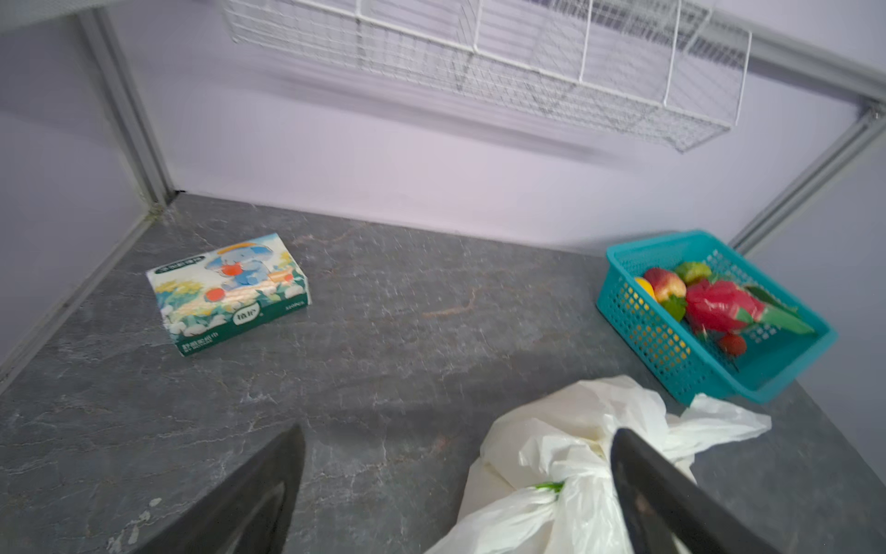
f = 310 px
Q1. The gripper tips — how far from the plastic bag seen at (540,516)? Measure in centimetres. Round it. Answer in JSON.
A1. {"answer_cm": 18}

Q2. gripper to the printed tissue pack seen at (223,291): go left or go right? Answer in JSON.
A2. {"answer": "left"}

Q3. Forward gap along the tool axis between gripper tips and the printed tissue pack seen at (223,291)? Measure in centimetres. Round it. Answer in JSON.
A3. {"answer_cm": 24}

